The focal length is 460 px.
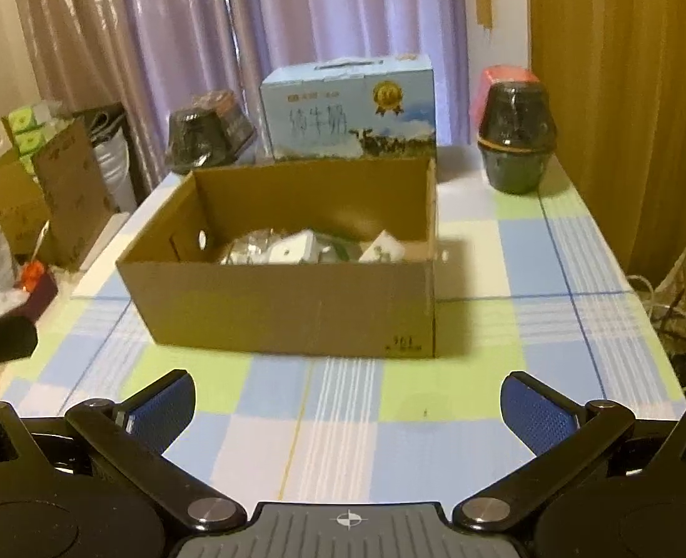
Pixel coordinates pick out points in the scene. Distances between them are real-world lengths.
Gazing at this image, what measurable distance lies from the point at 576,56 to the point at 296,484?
0.857 m

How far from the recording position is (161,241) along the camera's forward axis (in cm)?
54.9

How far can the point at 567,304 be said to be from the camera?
0.510m

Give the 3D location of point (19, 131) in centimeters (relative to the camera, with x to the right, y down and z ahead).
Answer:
(-115.9, -51.5, 131.3)

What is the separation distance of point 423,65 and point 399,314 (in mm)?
435

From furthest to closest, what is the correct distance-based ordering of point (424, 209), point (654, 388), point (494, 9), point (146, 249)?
point (494, 9) → point (424, 209) → point (146, 249) → point (654, 388)

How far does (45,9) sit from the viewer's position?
1477 millimetres

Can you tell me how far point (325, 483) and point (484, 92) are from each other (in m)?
0.615

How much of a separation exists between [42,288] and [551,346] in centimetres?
123.7

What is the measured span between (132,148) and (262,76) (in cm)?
63.4

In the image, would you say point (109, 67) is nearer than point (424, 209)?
No

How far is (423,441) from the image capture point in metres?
0.399

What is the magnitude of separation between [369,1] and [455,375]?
4.689 ft

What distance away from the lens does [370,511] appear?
0.059 meters

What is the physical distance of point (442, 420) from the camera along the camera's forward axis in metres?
0.416

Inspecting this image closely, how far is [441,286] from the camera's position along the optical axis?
57.0 centimetres

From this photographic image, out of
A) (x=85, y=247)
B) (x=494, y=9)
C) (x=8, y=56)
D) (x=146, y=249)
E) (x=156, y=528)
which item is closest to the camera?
(x=156, y=528)

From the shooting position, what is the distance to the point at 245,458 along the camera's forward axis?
40.5 cm

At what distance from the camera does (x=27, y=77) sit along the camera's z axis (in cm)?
163.7

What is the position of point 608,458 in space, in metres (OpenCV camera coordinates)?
(0.047, 0.033, 0.069)

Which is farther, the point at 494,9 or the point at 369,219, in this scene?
the point at 494,9

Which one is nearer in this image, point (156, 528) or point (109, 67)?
point (156, 528)

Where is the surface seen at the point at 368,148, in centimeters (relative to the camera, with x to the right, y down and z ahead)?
(4.1, -21.2, 74.0)
